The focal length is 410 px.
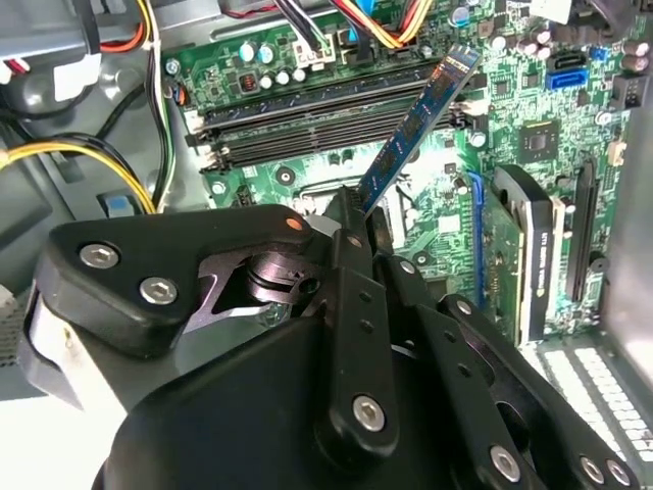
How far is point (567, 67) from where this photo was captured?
0.200 metres

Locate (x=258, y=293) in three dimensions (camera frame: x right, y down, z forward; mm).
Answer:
(-19, 14, 113)

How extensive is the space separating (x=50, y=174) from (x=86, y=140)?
0.093 meters

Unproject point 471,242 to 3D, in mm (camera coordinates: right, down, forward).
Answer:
(96, 0, 264)

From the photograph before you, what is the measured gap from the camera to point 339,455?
0.202ft

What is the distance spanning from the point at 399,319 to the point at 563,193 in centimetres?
18.9

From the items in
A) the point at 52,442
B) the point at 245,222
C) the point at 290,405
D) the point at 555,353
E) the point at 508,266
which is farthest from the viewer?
the point at 555,353

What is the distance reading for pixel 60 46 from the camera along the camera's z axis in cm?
13.9

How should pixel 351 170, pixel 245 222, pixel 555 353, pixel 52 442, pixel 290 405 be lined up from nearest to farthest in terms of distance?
pixel 290 405, pixel 245 222, pixel 52 442, pixel 351 170, pixel 555 353

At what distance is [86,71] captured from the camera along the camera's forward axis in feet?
0.509

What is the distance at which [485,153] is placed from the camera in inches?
9.15

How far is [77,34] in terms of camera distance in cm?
14.7

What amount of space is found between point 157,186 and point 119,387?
19.7 cm

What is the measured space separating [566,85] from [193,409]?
0.752 feet

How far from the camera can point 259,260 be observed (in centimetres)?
11.1

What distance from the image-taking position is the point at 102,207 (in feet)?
0.912

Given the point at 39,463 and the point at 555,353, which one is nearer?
the point at 39,463

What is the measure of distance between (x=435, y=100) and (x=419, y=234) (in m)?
0.131

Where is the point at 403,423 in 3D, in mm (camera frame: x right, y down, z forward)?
(15, 34, 75)

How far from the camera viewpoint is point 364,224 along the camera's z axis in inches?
5.78

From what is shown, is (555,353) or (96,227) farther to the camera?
(555,353)

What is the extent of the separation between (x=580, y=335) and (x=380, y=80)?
244mm
